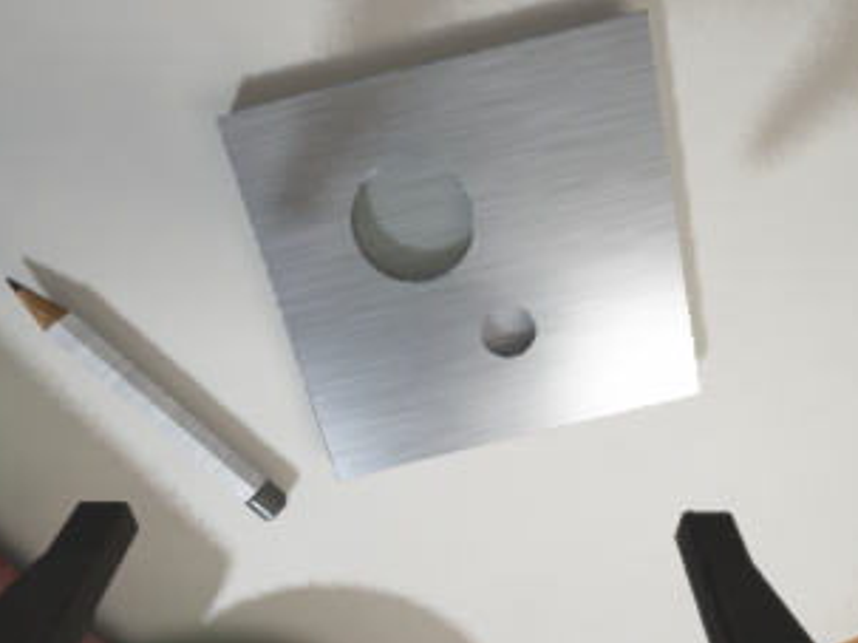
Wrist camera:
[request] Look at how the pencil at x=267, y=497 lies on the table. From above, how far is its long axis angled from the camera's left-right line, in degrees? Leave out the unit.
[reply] 47
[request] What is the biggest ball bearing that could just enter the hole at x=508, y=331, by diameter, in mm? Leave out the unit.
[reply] 15
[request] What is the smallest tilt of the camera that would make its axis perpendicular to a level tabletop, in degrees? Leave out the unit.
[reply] 15
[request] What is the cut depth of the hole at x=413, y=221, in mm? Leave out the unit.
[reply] 8
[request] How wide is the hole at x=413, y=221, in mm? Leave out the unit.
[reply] 32
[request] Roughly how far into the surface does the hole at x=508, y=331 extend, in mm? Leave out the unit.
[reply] 6
